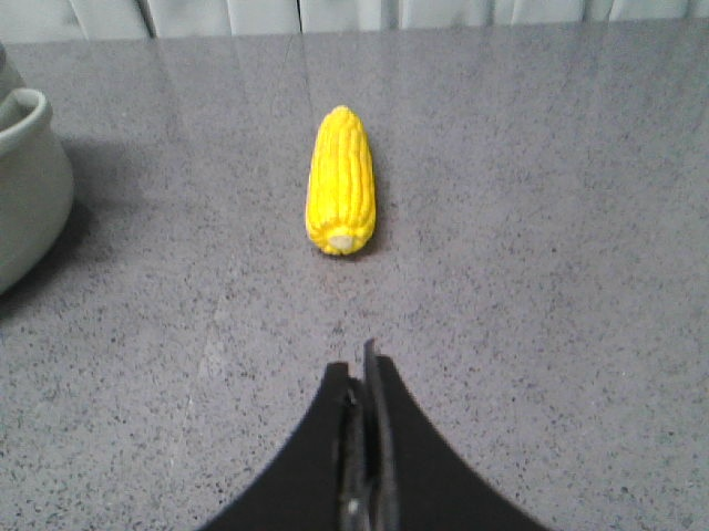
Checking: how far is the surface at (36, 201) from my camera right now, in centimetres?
Approximately 37.5 cm

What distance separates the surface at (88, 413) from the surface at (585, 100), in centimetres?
Approximately 51.2 cm

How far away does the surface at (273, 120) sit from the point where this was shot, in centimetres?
Approximately 55.3 cm

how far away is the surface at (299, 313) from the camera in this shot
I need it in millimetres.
Approximately 366 mm

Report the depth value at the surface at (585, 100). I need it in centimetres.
Approximately 54.9 cm

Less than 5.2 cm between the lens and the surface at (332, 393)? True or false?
False

